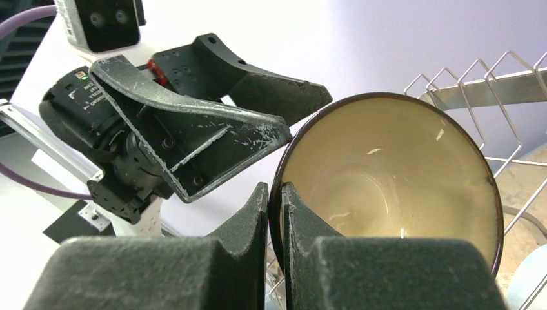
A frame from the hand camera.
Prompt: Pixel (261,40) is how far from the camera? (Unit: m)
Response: 0.596 m

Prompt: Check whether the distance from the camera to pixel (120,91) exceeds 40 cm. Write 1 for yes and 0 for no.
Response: 0

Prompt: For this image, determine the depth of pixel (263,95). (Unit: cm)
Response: 20.4 cm

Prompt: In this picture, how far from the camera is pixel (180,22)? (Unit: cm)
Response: 60.3 cm

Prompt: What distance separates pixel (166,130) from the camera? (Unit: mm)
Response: 171 mm

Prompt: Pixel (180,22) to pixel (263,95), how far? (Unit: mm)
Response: 513 mm

